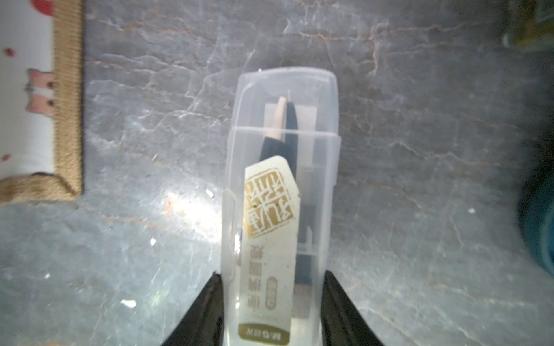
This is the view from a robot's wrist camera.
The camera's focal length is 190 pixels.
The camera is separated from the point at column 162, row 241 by 13 centimetres.
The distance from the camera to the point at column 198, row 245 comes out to 13 centimetres.
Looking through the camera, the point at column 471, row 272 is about 11 centimetres away.
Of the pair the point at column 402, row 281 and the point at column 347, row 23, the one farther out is the point at column 402, row 281.
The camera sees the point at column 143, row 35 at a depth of 10 centimetres.
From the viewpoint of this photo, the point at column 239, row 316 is 7 centimetres away.
